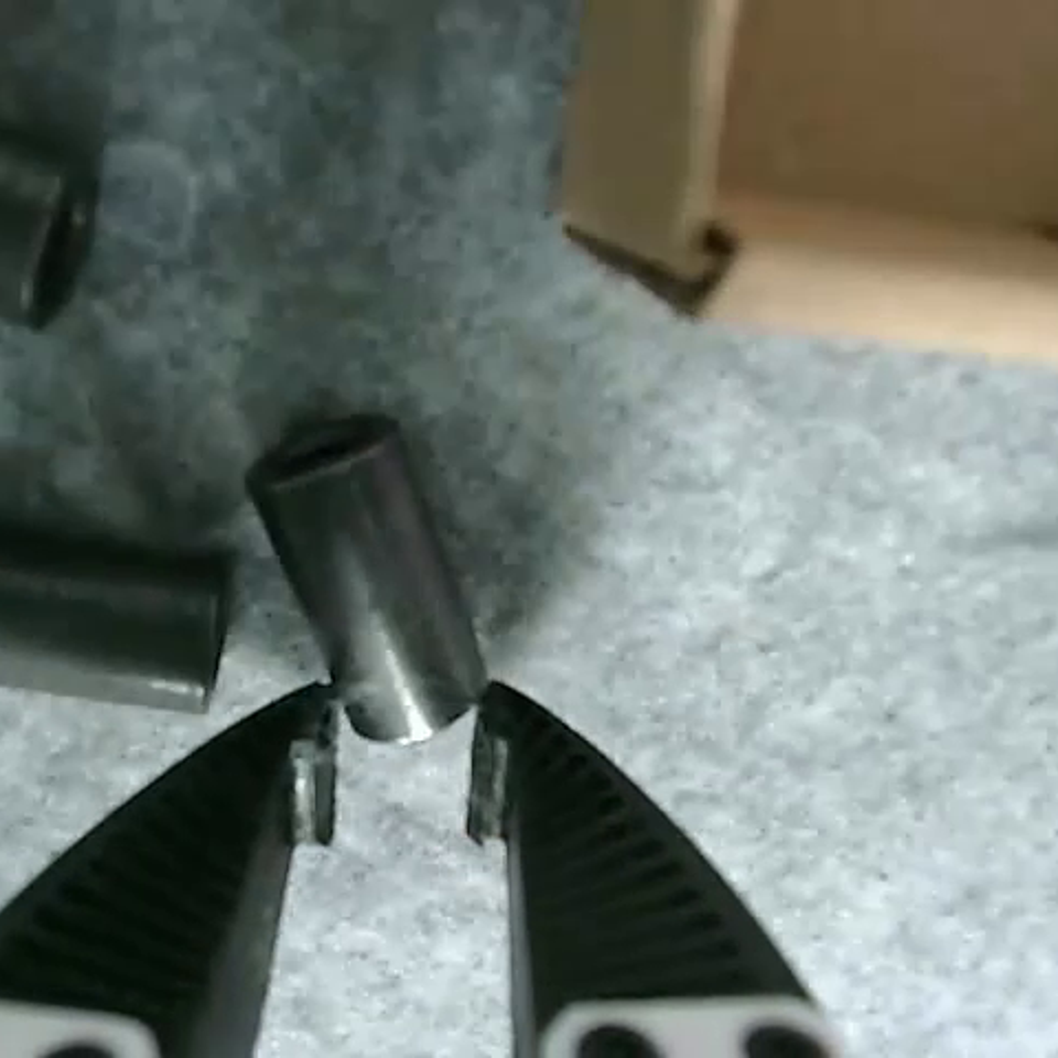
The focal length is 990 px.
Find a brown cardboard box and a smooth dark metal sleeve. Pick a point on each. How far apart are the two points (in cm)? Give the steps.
Brown cardboard box: pixel (882, 155), depth ~ 10.6 cm
Smooth dark metal sleeve: pixel (5, 607), depth ~ 10.8 cm
Gap in the image plane ~ 10.6 cm
Depth gap = 10.8 - 10.6 = 0.2 cm
Distance = sqrt(gap in the image plane**2 + depth gap**2) = sqrt(10.6**2 + 0.2**2) = 10.6 cm
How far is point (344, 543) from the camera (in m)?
0.106
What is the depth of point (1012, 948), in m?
0.149
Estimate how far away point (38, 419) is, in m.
0.115
